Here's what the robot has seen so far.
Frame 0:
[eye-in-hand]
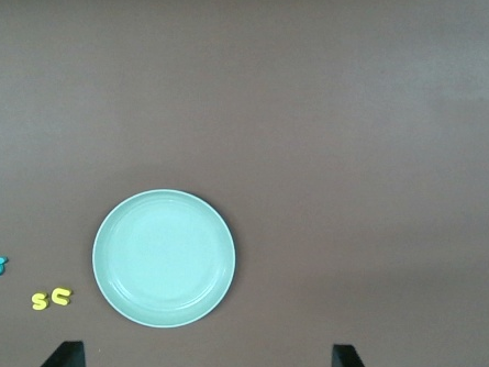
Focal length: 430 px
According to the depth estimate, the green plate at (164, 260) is 612 millimetres from the camera.
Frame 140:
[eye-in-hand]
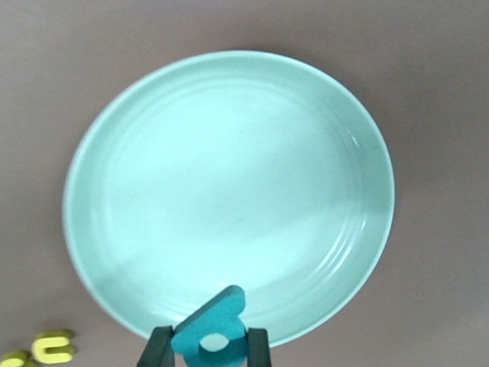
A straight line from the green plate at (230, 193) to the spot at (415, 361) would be 225 millimetres long.
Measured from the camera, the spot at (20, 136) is 246 millimetres away.
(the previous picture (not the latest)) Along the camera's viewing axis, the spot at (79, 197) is 602 millimetres out.
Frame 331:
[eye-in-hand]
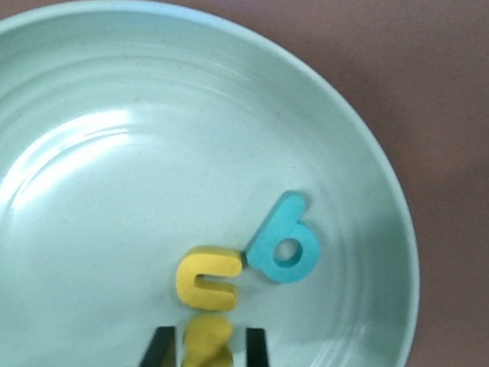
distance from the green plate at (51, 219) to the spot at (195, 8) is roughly 95 millimetres
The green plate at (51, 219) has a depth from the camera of 163 millimetres.
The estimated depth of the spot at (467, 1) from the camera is 149 millimetres.
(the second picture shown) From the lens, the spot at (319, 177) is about 278 millimetres away.
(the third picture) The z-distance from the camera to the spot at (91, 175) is 160 millimetres.
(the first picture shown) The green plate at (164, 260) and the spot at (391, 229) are 339 millimetres apart.
